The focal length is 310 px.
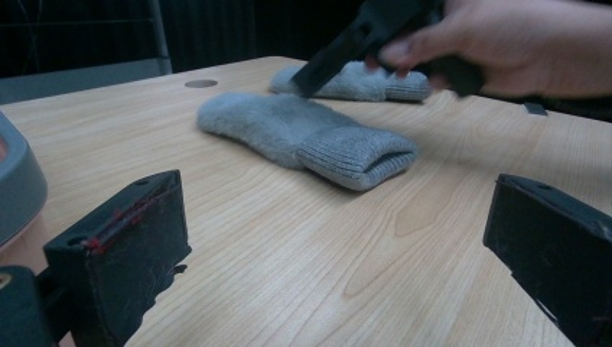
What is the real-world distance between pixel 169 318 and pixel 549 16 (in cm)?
28.2

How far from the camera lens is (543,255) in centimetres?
7.4

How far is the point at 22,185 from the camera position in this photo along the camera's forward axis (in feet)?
0.268

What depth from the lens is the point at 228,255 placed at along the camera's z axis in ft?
0.587

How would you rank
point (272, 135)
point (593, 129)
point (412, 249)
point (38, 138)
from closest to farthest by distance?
point (412, 249), point (272, 135), point (38, 138), point (593, 129)

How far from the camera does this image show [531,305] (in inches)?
6.07

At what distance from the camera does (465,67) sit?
24.2 centimetres

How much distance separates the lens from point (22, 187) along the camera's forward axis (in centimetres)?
8.2

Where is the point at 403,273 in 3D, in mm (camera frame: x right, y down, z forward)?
(53, 55, 171)

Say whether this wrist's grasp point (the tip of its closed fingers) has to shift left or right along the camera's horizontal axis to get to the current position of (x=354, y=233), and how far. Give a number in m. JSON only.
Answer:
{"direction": "right", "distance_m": 0.021}

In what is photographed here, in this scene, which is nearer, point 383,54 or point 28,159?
point 28,159

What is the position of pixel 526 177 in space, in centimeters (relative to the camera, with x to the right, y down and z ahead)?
(18.9, 0.3, 26.7)

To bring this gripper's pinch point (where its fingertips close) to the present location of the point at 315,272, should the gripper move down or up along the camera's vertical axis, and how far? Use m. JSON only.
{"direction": "down", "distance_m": 0.046}

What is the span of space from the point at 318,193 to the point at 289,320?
0.108 m

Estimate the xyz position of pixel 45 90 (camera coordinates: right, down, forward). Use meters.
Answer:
(-0.665, -0.213, 0.793)

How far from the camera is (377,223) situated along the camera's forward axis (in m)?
0.207

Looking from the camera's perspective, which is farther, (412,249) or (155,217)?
(412,249)

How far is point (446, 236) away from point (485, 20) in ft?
0.482

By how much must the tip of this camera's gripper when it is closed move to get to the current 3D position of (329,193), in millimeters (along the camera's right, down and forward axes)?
(8, 7, 124)

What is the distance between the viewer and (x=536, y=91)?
236 millimetres

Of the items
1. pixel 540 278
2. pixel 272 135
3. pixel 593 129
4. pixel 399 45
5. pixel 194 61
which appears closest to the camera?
pixel 540 278

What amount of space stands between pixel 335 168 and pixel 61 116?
13.24 inches

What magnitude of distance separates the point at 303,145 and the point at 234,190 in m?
0.065

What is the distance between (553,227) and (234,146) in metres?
0.266

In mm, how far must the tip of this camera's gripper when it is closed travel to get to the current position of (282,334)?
72

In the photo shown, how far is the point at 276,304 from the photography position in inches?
5.99
